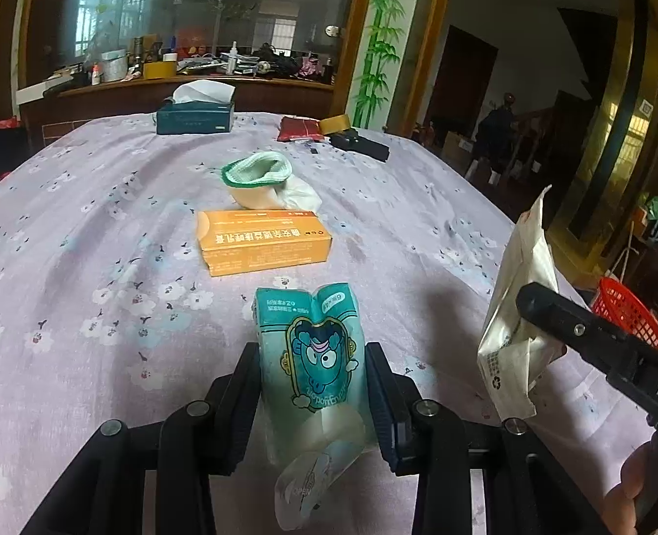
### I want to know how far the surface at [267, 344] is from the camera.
~11.4 cm

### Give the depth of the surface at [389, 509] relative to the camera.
~11.2 cm

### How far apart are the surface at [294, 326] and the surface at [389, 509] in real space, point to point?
~10.6 cm

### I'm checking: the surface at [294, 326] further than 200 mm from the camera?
No

